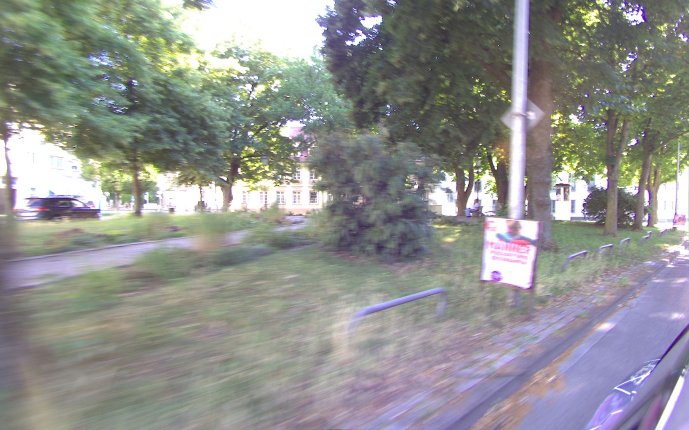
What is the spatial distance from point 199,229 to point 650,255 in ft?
42.6

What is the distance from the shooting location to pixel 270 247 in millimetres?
6655

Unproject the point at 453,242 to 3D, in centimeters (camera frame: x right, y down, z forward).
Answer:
(287, 78, 902)

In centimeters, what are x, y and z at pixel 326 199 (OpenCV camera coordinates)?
(-28, -22, 718)

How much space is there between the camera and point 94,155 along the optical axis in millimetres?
12976

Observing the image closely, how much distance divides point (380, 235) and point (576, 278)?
12.3ft

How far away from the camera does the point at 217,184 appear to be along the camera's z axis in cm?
2793

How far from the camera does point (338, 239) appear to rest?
7.12 metres

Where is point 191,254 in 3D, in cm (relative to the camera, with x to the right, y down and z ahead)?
(-252, 72, 603)

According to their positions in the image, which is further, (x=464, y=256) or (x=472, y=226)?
(x=472, y=226)

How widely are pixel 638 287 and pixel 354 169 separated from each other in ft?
19.5

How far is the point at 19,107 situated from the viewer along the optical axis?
9.15m

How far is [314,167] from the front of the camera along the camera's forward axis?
720 centimetres

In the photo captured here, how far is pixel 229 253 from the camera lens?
18.4 feet

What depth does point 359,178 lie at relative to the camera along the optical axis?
650cm

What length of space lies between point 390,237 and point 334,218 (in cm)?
120

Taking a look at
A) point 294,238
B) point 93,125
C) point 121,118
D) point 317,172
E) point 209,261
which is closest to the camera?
point 209,261

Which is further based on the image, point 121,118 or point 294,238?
point 121,118

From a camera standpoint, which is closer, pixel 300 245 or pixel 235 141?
pixel 300 245

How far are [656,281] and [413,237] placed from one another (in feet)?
18.8

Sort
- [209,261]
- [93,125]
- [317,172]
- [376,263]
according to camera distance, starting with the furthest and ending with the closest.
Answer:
[93,125]
[317,172]
[376,263]
[209,261]

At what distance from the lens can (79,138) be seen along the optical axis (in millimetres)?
12203

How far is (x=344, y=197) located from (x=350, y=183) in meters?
0.31
